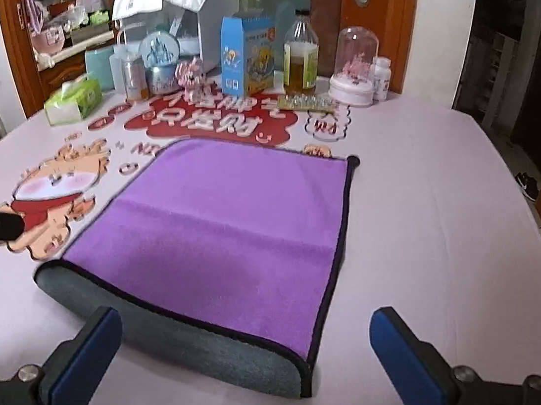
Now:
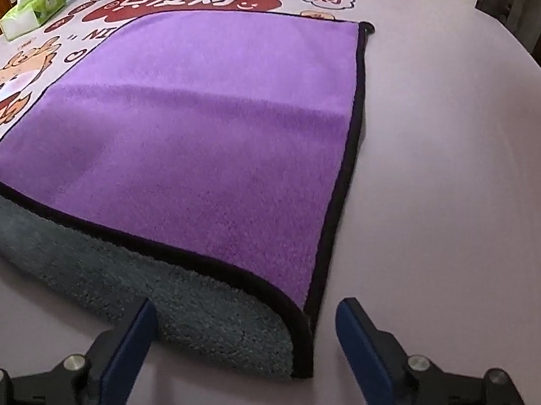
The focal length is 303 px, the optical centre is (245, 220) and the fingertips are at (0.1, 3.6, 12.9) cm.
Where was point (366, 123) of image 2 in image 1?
[346, 249]
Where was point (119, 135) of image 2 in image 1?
[185, 254]
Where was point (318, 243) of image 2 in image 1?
[313, 328]
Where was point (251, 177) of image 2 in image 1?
[275, 290]
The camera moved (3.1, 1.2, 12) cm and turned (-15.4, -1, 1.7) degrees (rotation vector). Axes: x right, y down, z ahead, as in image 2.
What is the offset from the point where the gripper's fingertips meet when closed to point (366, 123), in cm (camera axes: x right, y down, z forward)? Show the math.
In image 1: (346, 249)
Lens distortion: too large to triangulate
Depth ≈ 19.2 cm
Right of the camera ≈ 8.4 cm
Down from the camera ≈ -6.8 cm
Offset = (right, down, depth) - fingertips = (8.4, -6.8, 19.2) - (0.1, 3.6, 12.9) = (8.3, -10.4, 6.3) cm
Between the fingers? no
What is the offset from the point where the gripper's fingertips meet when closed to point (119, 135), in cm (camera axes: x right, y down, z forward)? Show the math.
In image 1: (185, 254)
Lens distortion: too large to triangulate
Depth ≈ 19.3 cm
Right of the camera ≈ -8.9 cm
Down from the camera ≈ -6.0 cm
Offset = (right, down, depth) - fingertips = (-8.9, -6.0, 19.3) - (0.1, 3.6, 12.9) = (-9.0, -9.6, 6.4) cm
Between the fingers? no
